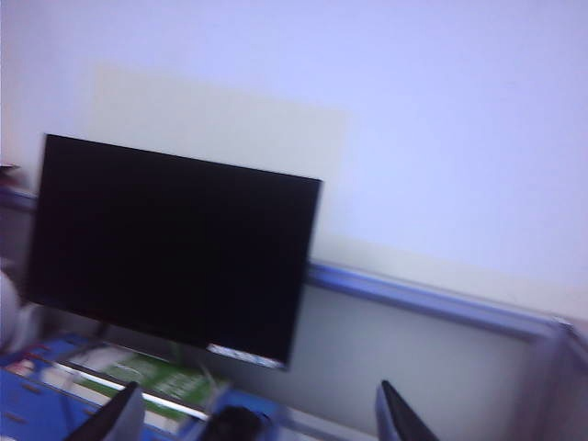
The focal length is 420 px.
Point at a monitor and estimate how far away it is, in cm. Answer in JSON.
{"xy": [170, 243], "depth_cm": 72.7}
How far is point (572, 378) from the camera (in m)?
0.588
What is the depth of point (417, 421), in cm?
8.6
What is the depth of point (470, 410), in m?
0.706
